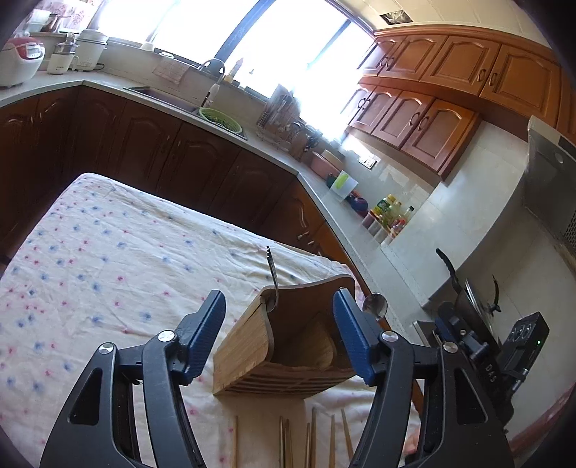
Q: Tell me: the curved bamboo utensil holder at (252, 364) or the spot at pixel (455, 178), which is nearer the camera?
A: The curved bamboo utensil holder at (252, 364).
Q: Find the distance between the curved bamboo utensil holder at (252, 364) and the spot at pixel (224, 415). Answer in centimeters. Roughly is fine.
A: About 11 centimeters.
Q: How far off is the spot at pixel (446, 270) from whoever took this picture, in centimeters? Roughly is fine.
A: About 68 centimeters.
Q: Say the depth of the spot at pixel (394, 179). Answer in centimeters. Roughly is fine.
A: About 129 centimeters.
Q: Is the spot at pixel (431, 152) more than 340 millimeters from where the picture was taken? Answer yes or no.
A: Yes.
